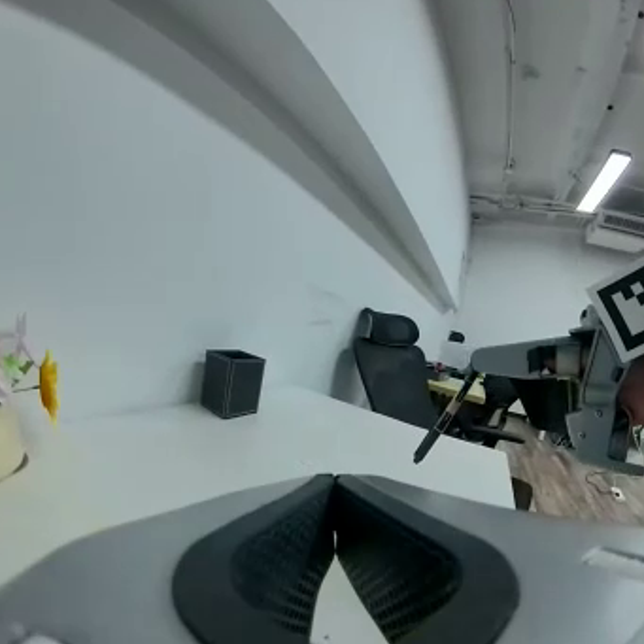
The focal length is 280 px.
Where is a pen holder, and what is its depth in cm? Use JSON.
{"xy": [233, 382], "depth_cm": 50.9}
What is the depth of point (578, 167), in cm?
266.8
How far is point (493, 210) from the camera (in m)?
4.376
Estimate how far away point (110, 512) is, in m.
0.212
